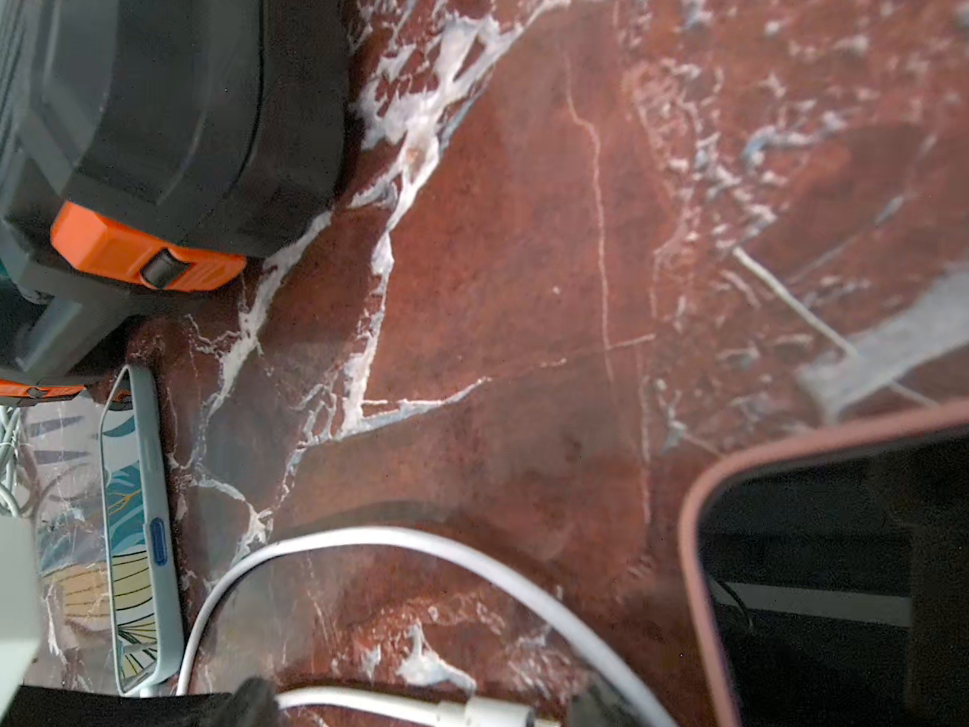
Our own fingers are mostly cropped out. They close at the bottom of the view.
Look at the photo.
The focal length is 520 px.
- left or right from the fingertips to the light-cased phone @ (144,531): left
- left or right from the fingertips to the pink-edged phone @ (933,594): right
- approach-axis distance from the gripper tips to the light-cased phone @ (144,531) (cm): 14
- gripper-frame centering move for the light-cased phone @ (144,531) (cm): 14 left, 8 down
